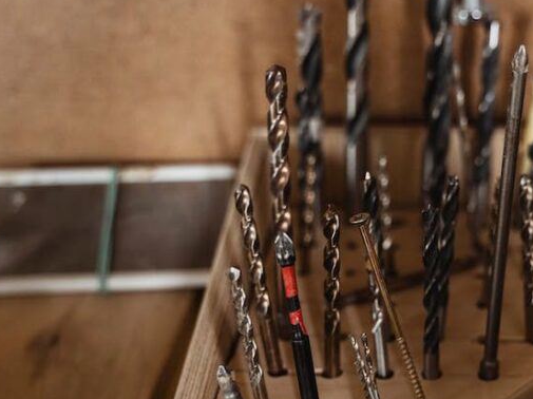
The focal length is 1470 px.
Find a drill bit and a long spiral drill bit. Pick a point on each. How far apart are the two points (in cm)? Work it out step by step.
Drill bit: at (503, 216), depth ≈ 53.7 cm
Long spiral drill bit: at (356, 68), depth ≈ 65.6 cm
Gap in the image plane ≈ 9.2 cm
Depth gap = 65.6 − 53.7 = 11.9 cm
Distance = √(gap in the image plane² + depth gap²) = √(9.2² + 11.9²) = 15.0 cm
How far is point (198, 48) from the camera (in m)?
0.70
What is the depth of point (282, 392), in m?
0.58
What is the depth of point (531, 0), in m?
0.68
